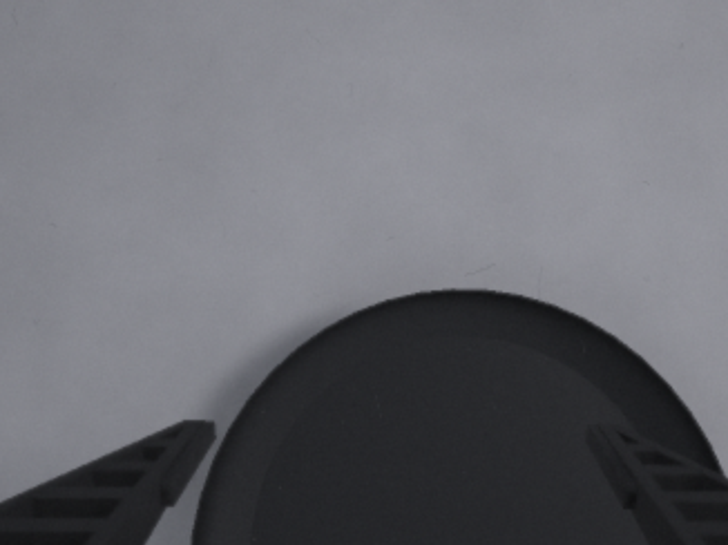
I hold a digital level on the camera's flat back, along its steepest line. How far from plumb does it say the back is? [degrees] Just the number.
77
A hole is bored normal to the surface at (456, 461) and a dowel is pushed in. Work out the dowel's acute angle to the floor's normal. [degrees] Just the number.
0
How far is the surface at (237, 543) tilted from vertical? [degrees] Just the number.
66
